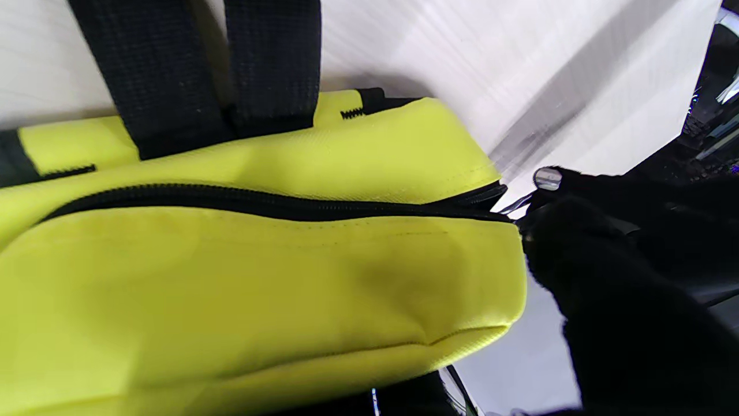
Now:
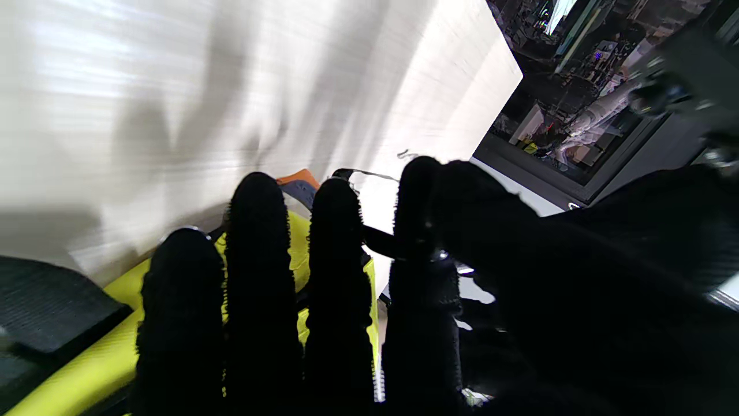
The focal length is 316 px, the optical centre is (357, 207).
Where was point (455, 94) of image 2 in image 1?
[622, 102]
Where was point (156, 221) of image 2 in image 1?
[353, 47]
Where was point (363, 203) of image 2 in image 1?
hidden
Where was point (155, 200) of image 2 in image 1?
[368, 17]
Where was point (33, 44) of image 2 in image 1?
out of view
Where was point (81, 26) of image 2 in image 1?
out of view
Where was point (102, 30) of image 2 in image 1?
out of view
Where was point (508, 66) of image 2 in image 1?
[676, 105]
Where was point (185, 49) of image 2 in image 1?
out of view
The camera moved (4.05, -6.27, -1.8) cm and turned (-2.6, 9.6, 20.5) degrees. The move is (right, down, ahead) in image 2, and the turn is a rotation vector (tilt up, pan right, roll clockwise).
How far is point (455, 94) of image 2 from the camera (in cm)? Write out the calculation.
Match in image 1: (622, 102)
Lens distortion: small
Without the rotation = (622, 102) rotated by (2.6, -9.6, -20.5) degrees = (498, 27)
Parallax in y = 27 − 94 = -67 px
Pixels from centre = 27 − 207 = -180 px
Depth = (focal length × move down − pixels from centre × move ahead) / parallax = (316 × (-6.27) − (-180) × (-1.8)) / (-67) = (-1981.32 − 324) / (-67) = -2305.32 / (-67) = 34.4 cm
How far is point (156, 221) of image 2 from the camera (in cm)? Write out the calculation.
Match in image 1: (353, 47)
Lens distortion: small
Without the rotation = (353, 47) rotated by (2.6, -9.6, -20.5) degrees = (238, 45)
Parallax in y = 45 − 221 = -176 px
Pixels from centre = 45 − 207 = -162 px
Depth = (focal length × move down − pixels from centre × move ahead) / parallax = (316 × (-6.27) − (-162) × (-1.8)) / (-176) = (-1981.32 − 291.6) / (-176) = -2272.92 / (-176) = 12.9 cm
